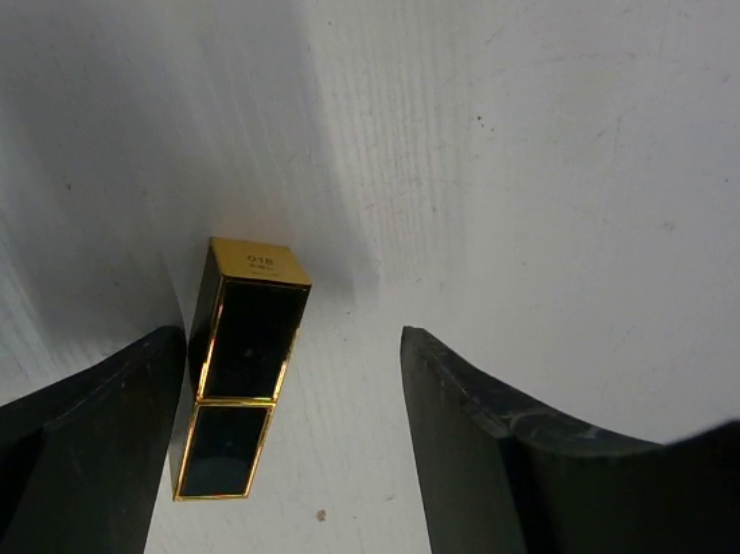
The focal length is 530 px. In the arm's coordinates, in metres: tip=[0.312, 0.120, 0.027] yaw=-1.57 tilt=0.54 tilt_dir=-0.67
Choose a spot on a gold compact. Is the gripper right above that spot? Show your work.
Gold compact: pixel (254, 288)
Spot straight below the gripper: (289, 338)
Offset right in the picture ≈ -0.011 m
Offset up in the picture ≈ 0.024 m
Picture right, in the arm's axes = (cos(yaw), sin(yaw)) = (cos(-1.57), sin(-1.57)) = (0.001, -1.000)
Picture up, in the arm's axes = (-sin(yaw), cos(yaw)) = (1.000, 0.001)
Move = offset right * picture right + offset up * picture up = -0.011 * (0.001, -1.000) + 0.024 * (1.000, 0.001) = (0.024, 0.011) m
New position = tip + move = (0.312, 0.120) + (0.024, 0.011) = (0.336, 0.131) m
Length of the move = sqrt(0.024^2 + 0.011^2) = 0.026 m
Lined up (within 0.02 m)? 0.026 >= 0.02, so no
